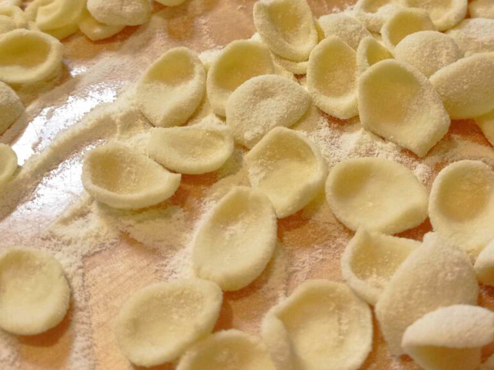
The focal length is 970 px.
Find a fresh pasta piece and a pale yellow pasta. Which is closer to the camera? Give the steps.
Fresh pasta piece: pixel (425, 287), depth ≈ 18.9 cm
Pale yellow pasta: pixel (125, 178), depth ≈ 22.0 cm
Comparison: 18.9 < 22.0
Closer: fresh pasta piece
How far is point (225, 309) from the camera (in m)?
0.200
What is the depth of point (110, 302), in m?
0.203
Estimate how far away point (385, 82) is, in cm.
23.1
